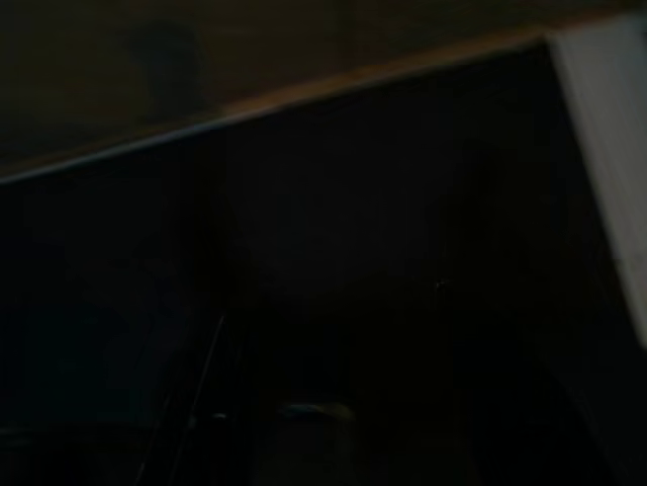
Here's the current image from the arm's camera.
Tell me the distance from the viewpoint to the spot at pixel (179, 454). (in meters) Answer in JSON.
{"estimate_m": 0.066}
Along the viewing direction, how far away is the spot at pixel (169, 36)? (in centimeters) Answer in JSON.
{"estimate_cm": 42.0}
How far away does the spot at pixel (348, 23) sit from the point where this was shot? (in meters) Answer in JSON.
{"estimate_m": 0.472}
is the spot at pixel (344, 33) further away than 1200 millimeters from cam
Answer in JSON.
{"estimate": false}
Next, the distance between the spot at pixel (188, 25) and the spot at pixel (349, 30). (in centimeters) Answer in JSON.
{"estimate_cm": 18.6}
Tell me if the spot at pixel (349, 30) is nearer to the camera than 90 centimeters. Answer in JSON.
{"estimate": true}
